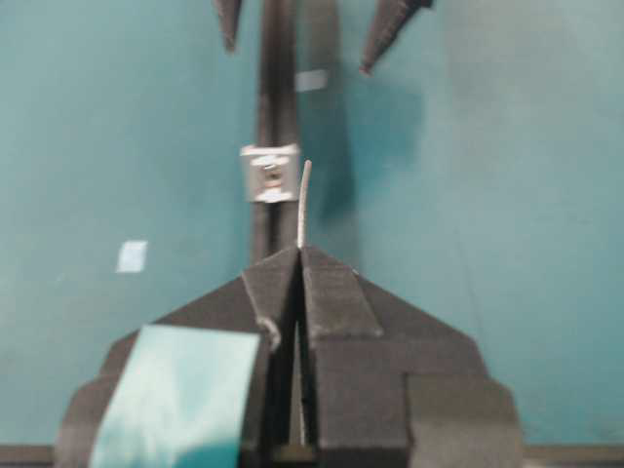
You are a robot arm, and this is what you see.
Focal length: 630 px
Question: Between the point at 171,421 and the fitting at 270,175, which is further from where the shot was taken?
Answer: the fitting at 270,175

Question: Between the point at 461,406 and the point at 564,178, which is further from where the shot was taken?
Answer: the point at 564,178

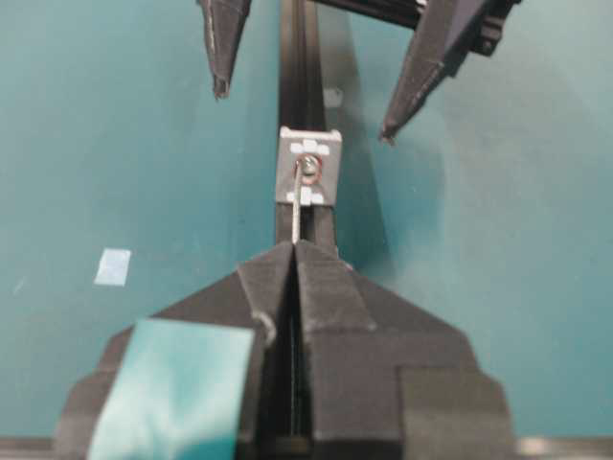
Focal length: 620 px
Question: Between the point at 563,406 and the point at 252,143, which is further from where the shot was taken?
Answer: the point at 252,143

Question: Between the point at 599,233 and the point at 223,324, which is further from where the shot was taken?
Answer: the point at 599,233

